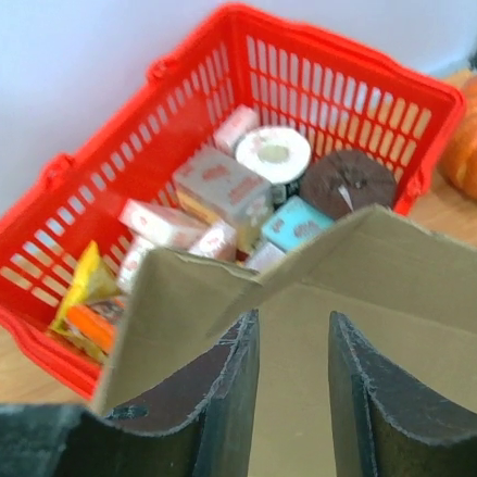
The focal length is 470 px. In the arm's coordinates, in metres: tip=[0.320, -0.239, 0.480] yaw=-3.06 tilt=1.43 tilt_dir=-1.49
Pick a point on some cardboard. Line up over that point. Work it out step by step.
Cardboard: pixel (434, 298)
Going straight down, the gripper lands at: (295, 423)
Offset right in the image ≈ 0.066 m
Offset up in the image ≈ 0.039 m
Image right, in the arm's axes = (cos(yaw), sin(yaw)) = (cos(-3.06), sin(-3.06)) = (-0.997, -0.082)
Image up, in the arm's axes = (-sin(yaw), cos(yaw)) = (0.082, -0.997)
Move = offset right × image right + offset up × image up = 0.066 × (-0.997, -0.082) + 0.039 × (0.082, -0.997) = (-0.063, -0.044) m
Goal = tip + move = (0.320, -0.239) + (-0.063, -0.044) = (0.257, -0.283) m
Length of the move = √((-0.063)² + (-0.044)²) = 0.077 m
Lined up before the move (within 0.02 m)? 0.077 ≥ 0.02, so no
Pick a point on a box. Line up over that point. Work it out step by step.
Box: pixel (223, 191)
Going straight down, the gripper lands at: (295, 423)
Offset right in the image ≈ -0.089 m
Offset up in the image ≈ 0.304 m
Image right, in the arm's axes = (cos(yaw), sin(yaw)) = (cos(-3.06), sin(-3.06)) = (-0.997, -0.082)
Image up, in the arm's axes = (-sin(yaw), cos(yaw)) = (0.082, -0.997)
Move = offset right × image right + offset up × image up = -0.089 × (-0.997, -0.082) + 0.304 × (0.082, -0.997) = (0.114, -0.296) m
Goal = tip + move = (0.320, -0.239) + (0.114, -0.296) = (0.434, -0.535) m
Length of the move = √(0.114² + (-0.296)²) = 0.317 m
Lined up before the move (within 0.02 m)? 0.317 ≥ 0.02, so no
